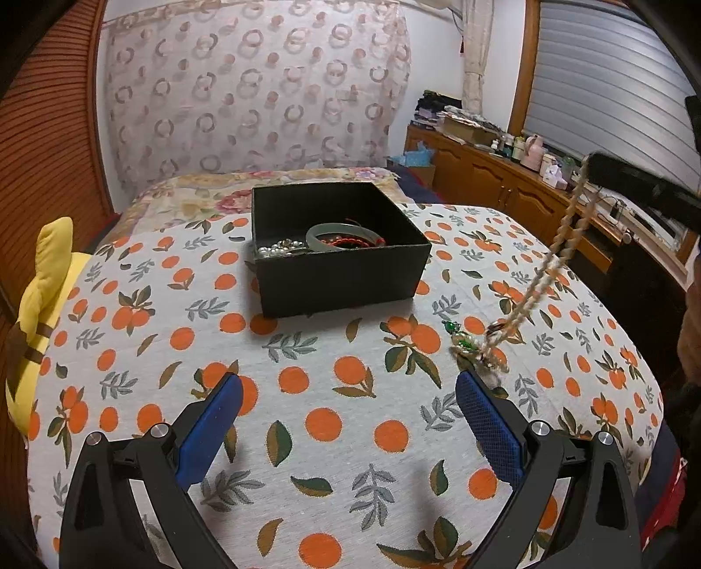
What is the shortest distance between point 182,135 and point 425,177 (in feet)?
5.949

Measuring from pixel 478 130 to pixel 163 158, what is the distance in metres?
2.201

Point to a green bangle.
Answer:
(340, 234)

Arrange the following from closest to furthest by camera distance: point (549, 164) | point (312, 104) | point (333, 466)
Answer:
point (333, 466)
point (549, 164)
point (312, 104)

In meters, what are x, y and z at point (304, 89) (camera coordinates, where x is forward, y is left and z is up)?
(1.492, 0.327, 1.507)

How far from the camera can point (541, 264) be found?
323mm

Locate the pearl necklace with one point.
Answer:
[553, 258]

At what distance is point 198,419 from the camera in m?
0.073

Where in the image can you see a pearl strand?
(281, 250)

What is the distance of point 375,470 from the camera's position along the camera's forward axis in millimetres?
126

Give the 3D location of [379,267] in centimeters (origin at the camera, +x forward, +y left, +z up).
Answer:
(19.1, -2.1, 2.2)

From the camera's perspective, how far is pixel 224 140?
5.085ft

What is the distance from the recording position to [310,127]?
5.643 feet

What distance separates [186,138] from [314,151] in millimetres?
996

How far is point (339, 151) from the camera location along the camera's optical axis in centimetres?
192.3

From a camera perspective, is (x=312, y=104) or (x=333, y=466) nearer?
(x=333, y=466)

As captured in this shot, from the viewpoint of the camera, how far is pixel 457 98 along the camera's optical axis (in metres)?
1.657

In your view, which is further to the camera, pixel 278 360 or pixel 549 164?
pixel 549 164

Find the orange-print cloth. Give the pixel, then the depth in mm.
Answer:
[307,394], 158 mm

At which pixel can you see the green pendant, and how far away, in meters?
(460, 339), 0.199 meters

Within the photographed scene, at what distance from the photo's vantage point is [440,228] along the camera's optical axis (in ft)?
1.124

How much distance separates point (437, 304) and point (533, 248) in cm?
26.4
